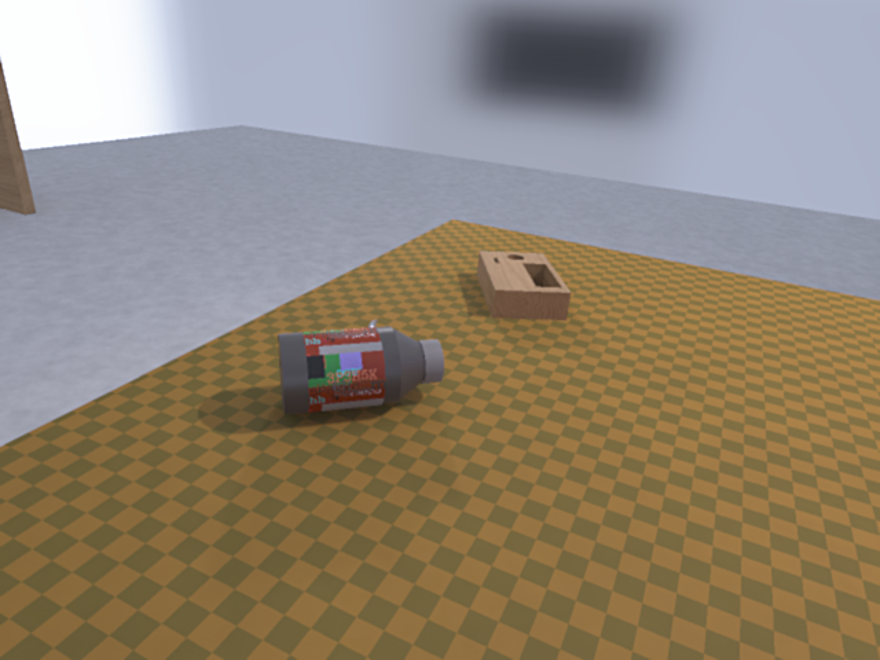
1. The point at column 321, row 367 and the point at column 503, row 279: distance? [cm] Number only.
25.0
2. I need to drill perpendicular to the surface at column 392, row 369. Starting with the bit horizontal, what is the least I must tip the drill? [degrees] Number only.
23
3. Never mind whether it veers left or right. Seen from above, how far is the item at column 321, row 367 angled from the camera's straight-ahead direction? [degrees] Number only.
71
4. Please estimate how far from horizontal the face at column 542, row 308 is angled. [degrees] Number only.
90
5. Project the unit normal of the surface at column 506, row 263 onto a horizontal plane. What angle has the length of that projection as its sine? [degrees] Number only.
3
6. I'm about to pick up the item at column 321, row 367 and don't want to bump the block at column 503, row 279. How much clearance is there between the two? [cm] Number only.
13.6
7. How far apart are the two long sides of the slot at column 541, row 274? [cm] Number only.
2.5
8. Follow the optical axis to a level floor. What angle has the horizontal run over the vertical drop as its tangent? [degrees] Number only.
65
